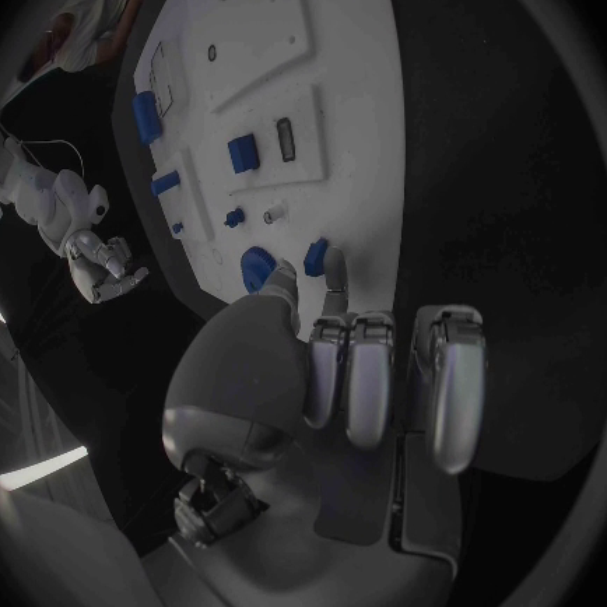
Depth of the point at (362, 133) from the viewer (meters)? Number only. 0.090
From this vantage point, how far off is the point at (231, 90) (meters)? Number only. 0.104
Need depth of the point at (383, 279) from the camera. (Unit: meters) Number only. 0.135
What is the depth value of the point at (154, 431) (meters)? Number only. 0.893
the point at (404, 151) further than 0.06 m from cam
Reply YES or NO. YES
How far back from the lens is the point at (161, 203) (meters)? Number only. 0.268
